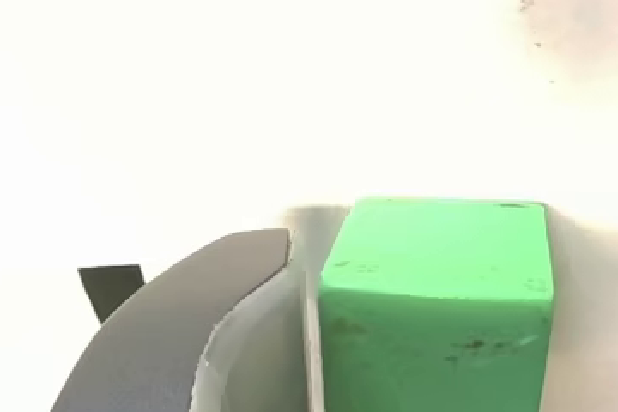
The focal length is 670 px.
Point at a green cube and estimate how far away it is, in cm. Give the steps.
Location: (435, 289)
Edge pixels: (322, 329), (548, 336)
Span in pixels = √((548 − 322)² + (336 − 329)²) = 226 px
Real span ≈ 3.5 cm
Depth = focal length × real span / span in pixels = 670 × 3.5 / 226 = 10.4 cm
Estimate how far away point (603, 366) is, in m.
0.144
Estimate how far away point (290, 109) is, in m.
0.132
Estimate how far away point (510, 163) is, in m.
0.125
